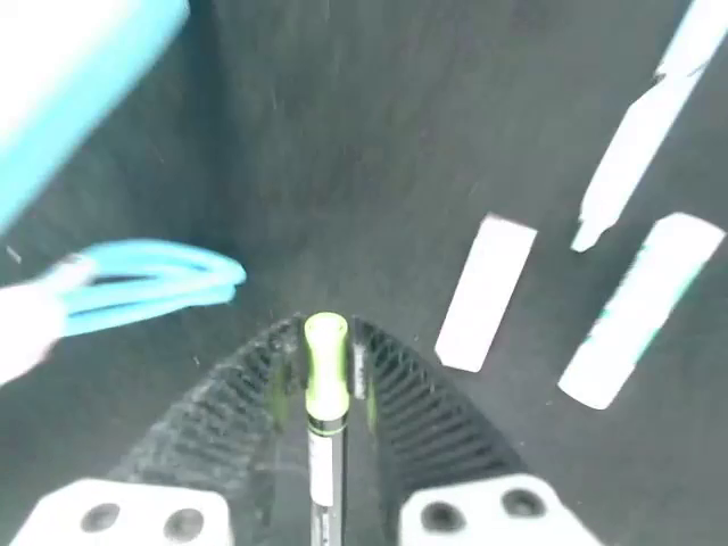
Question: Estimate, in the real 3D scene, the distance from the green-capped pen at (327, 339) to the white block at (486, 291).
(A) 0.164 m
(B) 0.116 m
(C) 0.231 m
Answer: (B)

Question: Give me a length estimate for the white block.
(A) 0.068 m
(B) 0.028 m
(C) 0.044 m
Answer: (A)

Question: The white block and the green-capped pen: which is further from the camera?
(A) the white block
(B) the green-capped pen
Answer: (A)

